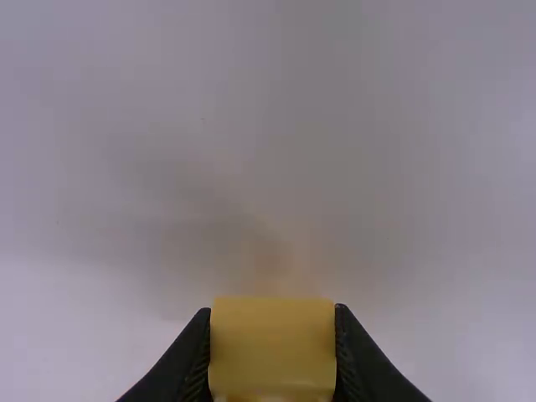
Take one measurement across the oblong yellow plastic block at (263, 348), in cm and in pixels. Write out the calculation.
Real size ~ 2.7 cm
Edge pixels: (210, 348), (334, 349)
Apparent size = sqrt((334 - 210)**2 + (349 - 348)**2) = 124 px
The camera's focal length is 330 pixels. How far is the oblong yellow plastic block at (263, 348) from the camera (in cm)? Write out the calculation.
Distance = focal length * real size / apparent size = 330 * 2.7 / 124 = 7.2 cm
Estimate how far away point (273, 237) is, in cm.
10.5
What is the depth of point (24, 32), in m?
0.079
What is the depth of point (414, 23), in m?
0.071
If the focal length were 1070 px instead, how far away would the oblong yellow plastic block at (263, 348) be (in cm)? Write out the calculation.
Distance = focal length * real size / apparent size = 1070 * 2.7 / 124 = 23.3 cm
